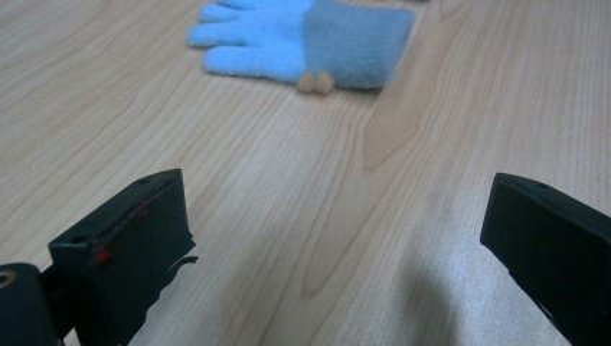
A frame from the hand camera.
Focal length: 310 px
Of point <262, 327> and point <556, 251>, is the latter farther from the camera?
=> Nope.
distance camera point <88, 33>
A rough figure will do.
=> 204 mm.
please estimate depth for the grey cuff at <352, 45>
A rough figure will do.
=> 158 mm.
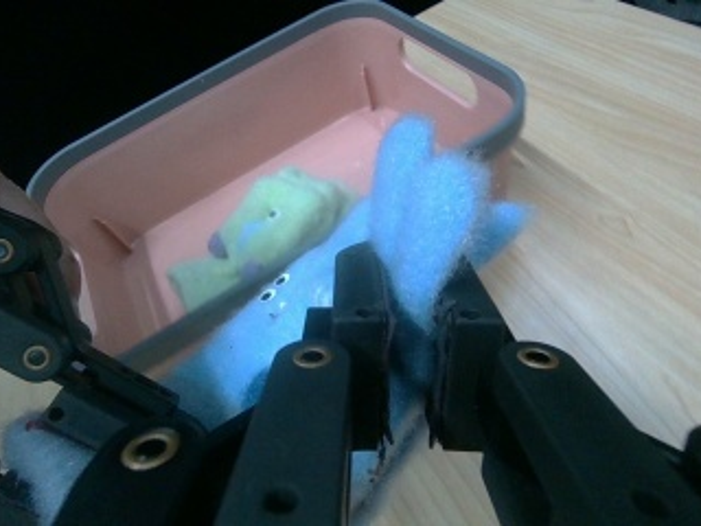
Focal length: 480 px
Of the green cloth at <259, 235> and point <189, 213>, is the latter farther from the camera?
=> Yep.
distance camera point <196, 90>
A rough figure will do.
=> 333 mm.
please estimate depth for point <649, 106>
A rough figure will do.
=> 333 mm.
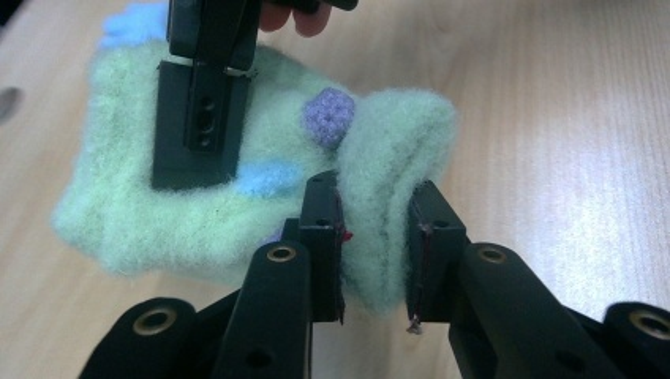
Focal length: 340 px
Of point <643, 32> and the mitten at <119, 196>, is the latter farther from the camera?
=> Nope.
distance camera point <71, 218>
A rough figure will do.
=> 86 mm.
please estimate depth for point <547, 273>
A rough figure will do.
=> 136 mm.
